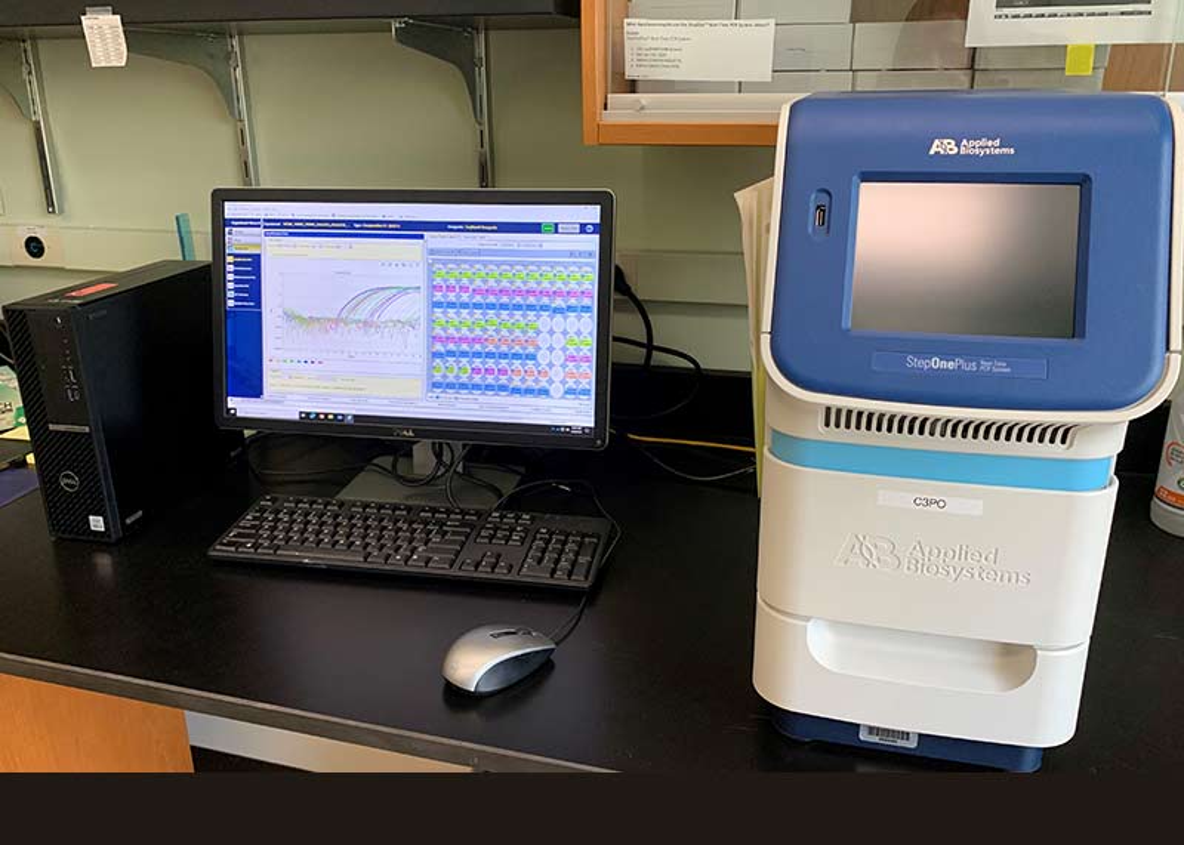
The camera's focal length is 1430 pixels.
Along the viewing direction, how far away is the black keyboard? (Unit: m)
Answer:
1.59
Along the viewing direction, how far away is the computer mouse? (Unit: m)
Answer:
1.37
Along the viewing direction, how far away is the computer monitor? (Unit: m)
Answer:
1.68
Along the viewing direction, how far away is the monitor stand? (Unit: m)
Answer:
1.75
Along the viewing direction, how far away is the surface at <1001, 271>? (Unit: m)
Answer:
1.19
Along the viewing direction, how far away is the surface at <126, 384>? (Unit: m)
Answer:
1.64
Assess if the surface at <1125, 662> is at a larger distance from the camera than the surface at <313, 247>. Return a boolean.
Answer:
false
